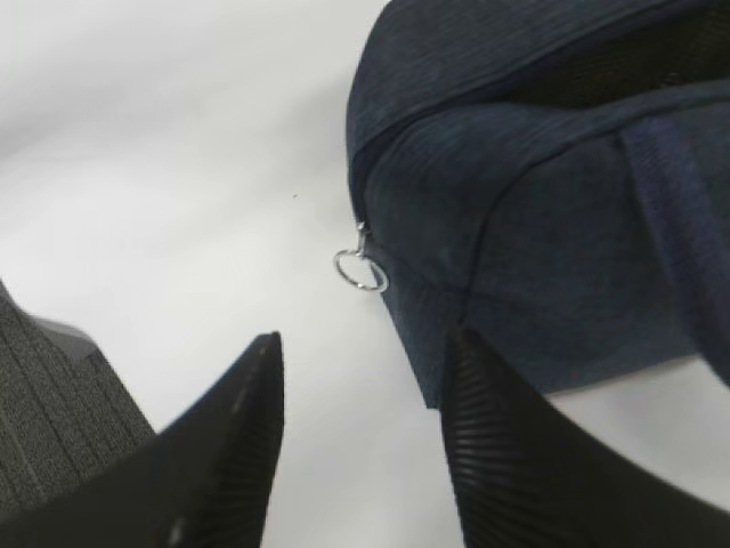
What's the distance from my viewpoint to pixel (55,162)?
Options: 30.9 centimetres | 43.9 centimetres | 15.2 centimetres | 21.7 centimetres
43.9 centimetres
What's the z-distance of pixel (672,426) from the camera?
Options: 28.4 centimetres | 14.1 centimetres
28.4 centimetres
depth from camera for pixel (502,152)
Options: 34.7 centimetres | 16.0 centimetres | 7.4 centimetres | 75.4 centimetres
16.0 centimetres
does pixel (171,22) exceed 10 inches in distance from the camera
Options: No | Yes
Yes
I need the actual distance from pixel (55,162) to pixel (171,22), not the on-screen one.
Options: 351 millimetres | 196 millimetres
196 millimetres
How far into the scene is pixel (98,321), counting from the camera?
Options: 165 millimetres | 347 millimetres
347 millimetres
